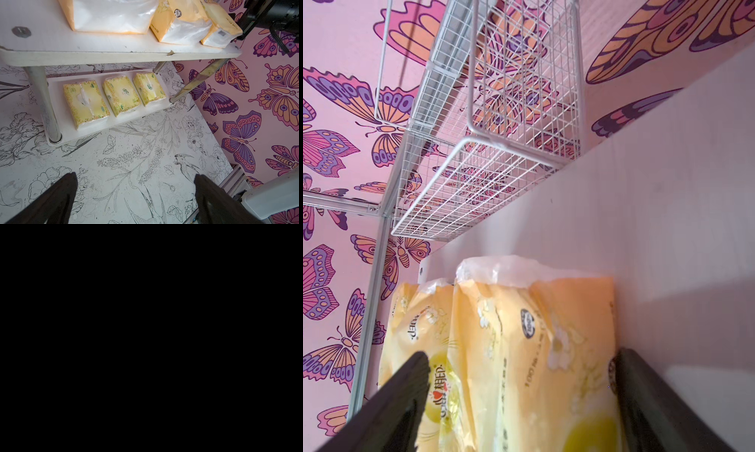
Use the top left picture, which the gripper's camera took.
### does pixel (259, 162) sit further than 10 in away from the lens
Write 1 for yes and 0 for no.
1

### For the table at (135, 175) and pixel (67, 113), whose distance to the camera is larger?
the table at (135, 175)

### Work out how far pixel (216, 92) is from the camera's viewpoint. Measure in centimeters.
72.2 cm

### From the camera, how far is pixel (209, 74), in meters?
0.431 m

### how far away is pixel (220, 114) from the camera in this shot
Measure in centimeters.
73.1 cm

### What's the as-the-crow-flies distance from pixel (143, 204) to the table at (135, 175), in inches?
3.2 in

